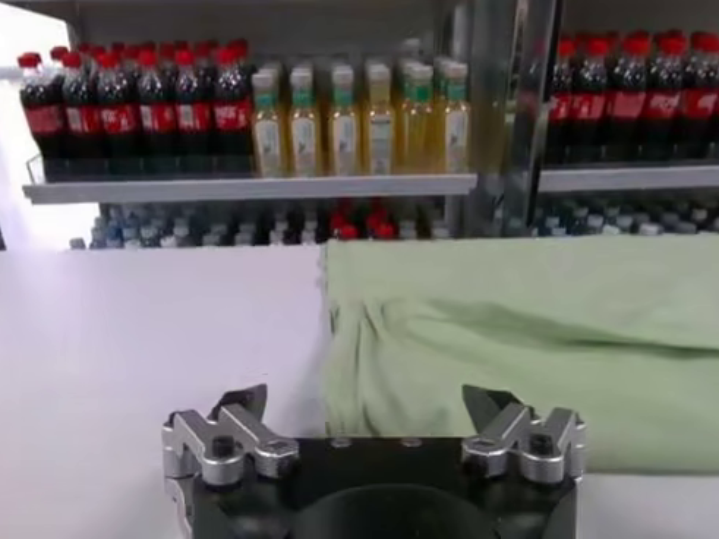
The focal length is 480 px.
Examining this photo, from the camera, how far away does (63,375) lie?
0.268 m

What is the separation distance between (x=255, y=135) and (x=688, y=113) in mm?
836

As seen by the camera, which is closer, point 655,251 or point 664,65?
point 655,251

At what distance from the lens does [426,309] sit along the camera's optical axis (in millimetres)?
325

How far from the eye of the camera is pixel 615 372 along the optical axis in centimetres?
27.6

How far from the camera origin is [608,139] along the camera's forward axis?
978 millimetres

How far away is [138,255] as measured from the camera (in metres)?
0.417

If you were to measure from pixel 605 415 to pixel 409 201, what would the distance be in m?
0.990

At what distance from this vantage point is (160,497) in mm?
196

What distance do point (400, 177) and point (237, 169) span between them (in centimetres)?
32.1

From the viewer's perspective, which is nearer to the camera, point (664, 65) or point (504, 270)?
point (504, 270)

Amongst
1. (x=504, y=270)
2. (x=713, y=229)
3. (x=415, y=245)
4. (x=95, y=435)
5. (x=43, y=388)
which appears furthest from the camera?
(x=713, y=229)

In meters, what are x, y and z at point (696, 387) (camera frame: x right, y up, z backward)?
(0.181, -0.063, -0.265)

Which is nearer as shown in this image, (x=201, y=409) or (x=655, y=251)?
(x=201, y=409)

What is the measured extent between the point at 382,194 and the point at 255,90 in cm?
31.0

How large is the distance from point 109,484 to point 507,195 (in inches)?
31.87

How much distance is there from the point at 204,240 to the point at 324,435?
897mm

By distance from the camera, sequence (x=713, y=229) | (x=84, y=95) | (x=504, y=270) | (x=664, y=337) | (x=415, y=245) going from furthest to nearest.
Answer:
1. (x=713, y=229)
2. (x=84, y=95)
3. (x=415, y=245)
4. (x=504, y=270)
5. (x=664, y=337)

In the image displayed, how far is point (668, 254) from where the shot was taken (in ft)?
1.359

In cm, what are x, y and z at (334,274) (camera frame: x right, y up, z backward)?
(-2.0, -0.4, -38.2)

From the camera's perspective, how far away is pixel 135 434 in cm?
22.8

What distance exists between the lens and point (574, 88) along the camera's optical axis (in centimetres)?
93.4

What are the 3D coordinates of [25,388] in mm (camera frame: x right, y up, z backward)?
(-186, -66, -257)
